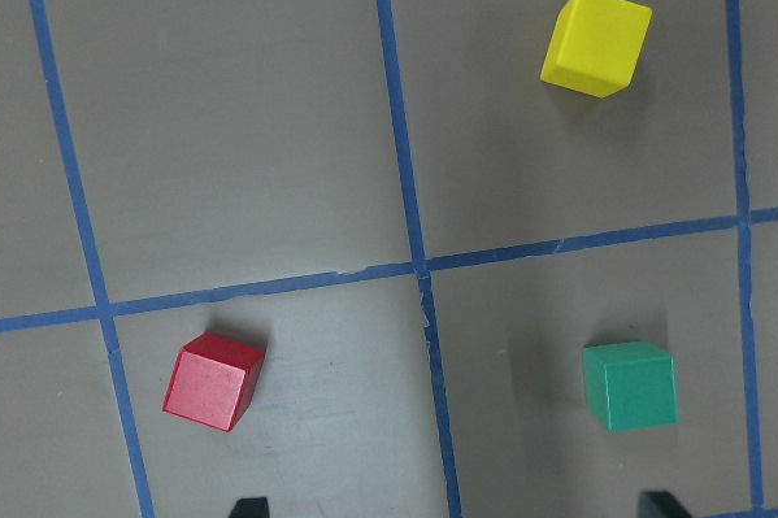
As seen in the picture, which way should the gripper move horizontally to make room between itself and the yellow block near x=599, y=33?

left

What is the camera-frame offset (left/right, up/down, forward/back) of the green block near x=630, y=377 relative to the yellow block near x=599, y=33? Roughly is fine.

right by 3cm, then down by 22cm, then forward by 3cm

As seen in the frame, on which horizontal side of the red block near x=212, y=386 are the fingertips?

right

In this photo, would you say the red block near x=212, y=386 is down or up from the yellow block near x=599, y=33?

down

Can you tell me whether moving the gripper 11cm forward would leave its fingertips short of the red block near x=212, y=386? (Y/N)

Y

